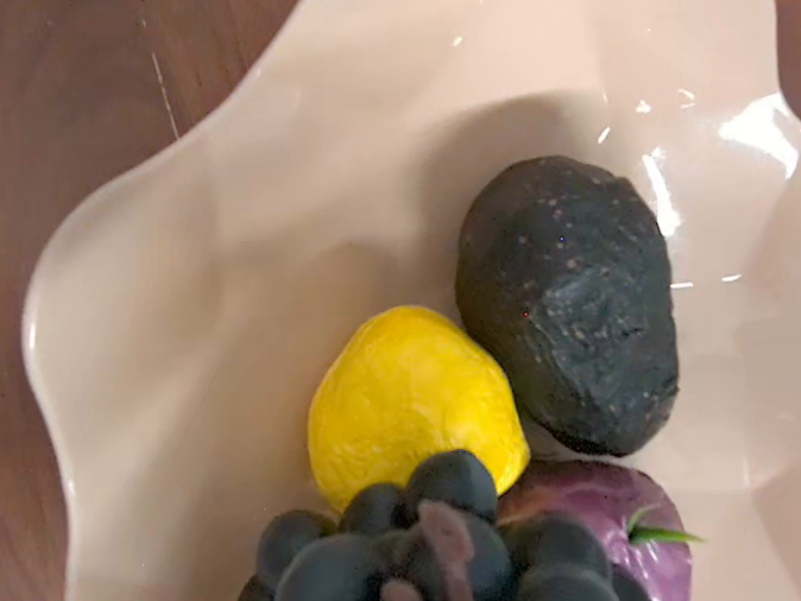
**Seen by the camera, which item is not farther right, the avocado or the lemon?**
the lemon

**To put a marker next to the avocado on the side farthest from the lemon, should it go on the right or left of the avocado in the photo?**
right

